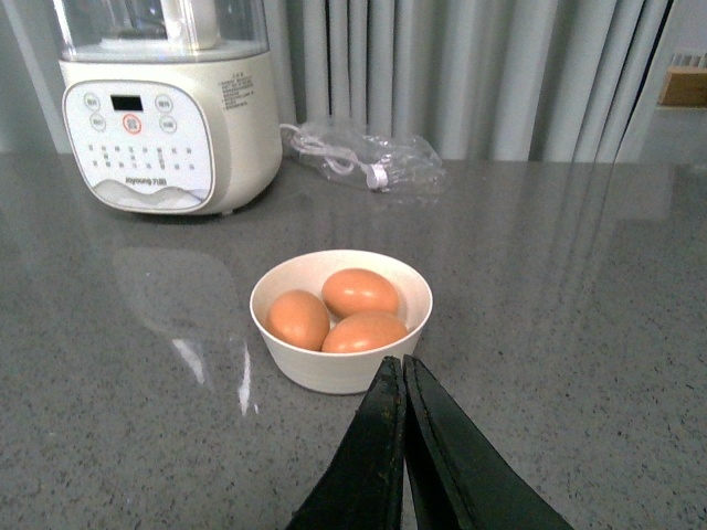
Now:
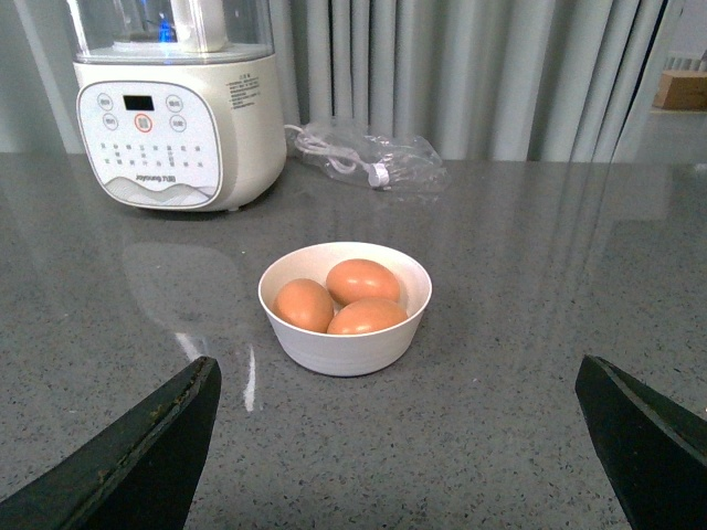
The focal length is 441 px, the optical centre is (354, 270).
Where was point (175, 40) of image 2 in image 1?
[165, 37]
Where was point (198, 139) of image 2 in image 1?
[189, 141]
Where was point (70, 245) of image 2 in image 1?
[57, 251]
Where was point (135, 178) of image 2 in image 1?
[124, 181]
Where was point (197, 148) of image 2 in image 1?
[188, 150]
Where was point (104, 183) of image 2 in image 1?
[92, 186]
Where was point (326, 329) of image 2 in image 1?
[321, 346]
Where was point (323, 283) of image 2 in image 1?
[318, 294]
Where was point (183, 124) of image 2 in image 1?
[174, 125]
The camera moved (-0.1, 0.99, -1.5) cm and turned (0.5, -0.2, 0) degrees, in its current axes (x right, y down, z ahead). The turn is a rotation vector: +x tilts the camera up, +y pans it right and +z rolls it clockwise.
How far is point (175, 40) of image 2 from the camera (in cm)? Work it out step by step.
Same point in image 1: (165, 37)
Lens distortion: small
With the camera's turn undone = (165, 37) rotated by (-0.5, 0.2, 0) degrees = (168, 42)
Disparity in x = 168 − 175 = -7 px, too small to triangulate
Depth ≈ 46.4 cm
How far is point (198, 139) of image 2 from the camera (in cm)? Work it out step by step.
Same point in image 1: (189, 141)
Lens distortion: small
With the camera's turn undone = (189, 141) rotated by (-0.5, 0.2, 0) degrees = (191, 145)
Disparity in x = 191 − 198 = -7 px, too small to triangulate
Depth ≈ 44.4 cm
